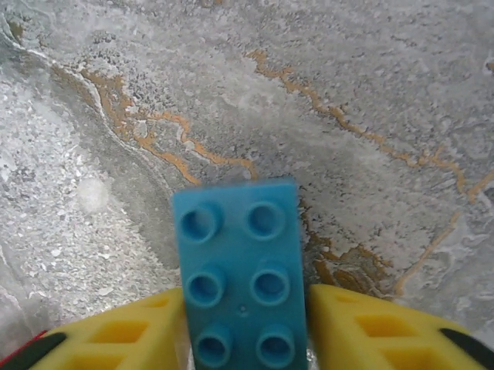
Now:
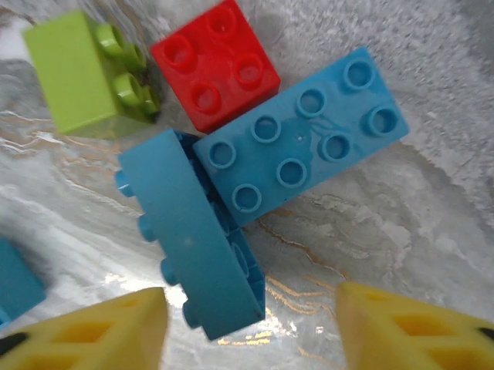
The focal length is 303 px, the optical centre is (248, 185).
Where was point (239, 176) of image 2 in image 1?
out of view
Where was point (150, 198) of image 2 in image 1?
out of view
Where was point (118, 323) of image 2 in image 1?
on the gripper
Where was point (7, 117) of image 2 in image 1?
out of view
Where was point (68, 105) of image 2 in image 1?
out of view
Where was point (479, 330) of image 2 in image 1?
on the gripper
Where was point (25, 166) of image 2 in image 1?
out of view
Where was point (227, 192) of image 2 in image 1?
moved
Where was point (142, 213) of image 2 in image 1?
out of view
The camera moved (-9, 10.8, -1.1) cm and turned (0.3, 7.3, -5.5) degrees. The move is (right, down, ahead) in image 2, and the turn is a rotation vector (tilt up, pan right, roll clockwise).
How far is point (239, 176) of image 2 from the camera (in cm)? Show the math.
Same point in image 1: out of view, so can't triangulate
Depth ≈ 9.8 cm
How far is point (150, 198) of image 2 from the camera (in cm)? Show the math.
Same point in image 1: out of view, so can't triangulate
Depth ≈ 8.8 cm
